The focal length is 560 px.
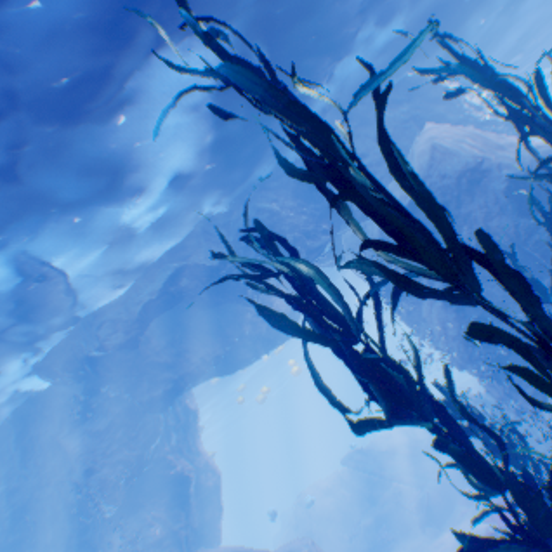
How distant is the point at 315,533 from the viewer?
98.0 ft

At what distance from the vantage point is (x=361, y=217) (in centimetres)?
1630

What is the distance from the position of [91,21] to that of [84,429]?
45.5 ft

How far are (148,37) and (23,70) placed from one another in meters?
2.04

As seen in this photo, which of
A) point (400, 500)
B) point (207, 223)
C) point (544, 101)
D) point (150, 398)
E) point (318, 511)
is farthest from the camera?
point (318, 511)

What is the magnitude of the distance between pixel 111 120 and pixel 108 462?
11.8 meters

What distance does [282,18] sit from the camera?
10984mm

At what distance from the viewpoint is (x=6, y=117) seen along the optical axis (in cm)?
892

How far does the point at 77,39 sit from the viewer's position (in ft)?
27.9

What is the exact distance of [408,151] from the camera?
1593 centimetres

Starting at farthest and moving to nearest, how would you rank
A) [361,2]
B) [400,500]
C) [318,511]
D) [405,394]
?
[318,511] > [400,500] > [361,2] > [405,394]

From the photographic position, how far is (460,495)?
24339 millimetres

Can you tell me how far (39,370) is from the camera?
57.3ft

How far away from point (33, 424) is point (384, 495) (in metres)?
18.3

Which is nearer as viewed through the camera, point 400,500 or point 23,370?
point 23,370

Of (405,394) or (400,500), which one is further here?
(400,500)

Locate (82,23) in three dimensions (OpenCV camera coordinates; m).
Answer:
(-2.77, -3.68, 8.32)

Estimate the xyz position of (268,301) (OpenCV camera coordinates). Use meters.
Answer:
(-0.19, 0.89, 20.11)

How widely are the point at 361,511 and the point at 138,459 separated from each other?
15971mm

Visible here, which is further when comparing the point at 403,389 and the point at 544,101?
the point at 544,101

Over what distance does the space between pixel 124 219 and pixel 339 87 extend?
6.65m

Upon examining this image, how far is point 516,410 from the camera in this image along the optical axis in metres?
14.9

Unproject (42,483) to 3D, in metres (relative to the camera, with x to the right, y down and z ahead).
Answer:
(-7.78, 7.00, 19.71)
